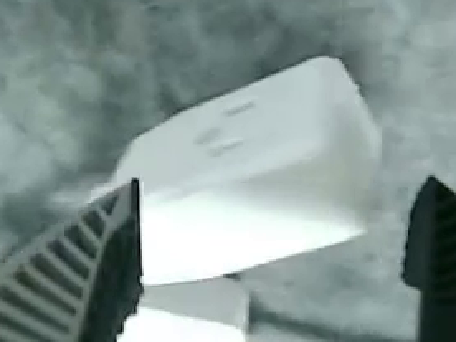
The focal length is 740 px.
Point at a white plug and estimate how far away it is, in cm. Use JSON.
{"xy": [253, 177], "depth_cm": 13.1}
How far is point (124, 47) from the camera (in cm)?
15.8
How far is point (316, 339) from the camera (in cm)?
17.7
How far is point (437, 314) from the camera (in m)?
0.09
